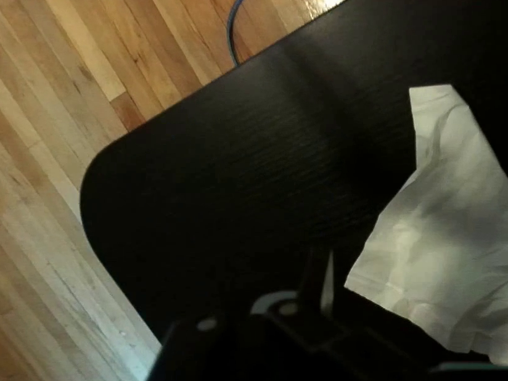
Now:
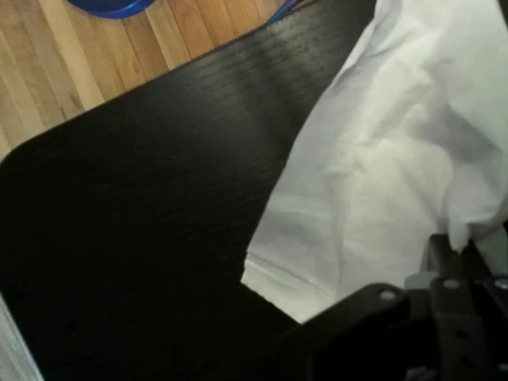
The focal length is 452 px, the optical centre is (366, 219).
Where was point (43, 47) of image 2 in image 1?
[43, 21]
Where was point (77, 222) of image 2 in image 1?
[161, 206]
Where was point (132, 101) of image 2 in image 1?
[192, 103]
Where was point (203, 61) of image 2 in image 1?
[248, 64]
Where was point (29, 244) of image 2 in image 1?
[124, 227]
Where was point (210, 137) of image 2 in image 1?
[262, 127]
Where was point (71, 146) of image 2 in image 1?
[146, 145]
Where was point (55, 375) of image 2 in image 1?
[161, 326]
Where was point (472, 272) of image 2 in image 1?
on the gripper
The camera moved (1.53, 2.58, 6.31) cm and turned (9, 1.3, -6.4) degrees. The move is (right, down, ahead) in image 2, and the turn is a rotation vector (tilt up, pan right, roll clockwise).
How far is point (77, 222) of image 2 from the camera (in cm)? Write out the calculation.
In image 1: (161, 206)
Lens distortion: small
With the camera's turn undone = (161, 206) rotated by (-9, -1.3, 6.4) degrees = (146, 254)
Shift in x = 146 - 77 = 69 px
Pixels from centre = 146 - 366 = -220 px
Depth = (focal length · move right - pixels from centre · move ahead) / shift = (452 · 1.53 - (-220) · 6.31) / 69 = (691.56 - (-1388.2)) / 69 = 2079.76 / 69 = 30.1 cm
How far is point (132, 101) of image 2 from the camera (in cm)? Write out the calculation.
In image 1: (192, 103)
Lens distortion: small
With the camera's turn undone = (192, 103) rotated by (-9, -1.3, 6.4) degrees = (195, 157)
Shift in x = 195 - 132 = 63 px
Pixels from centre = 195 - 366 = -171 px
Depth = (focal length · move right - pixels from centre · move ahead) / shift = (452 · 1.53 - (-171) · 6.31) / 63 = (691.56 - (-1079.01)) / 63 = 1770.57 / 63 = 28.1 cm
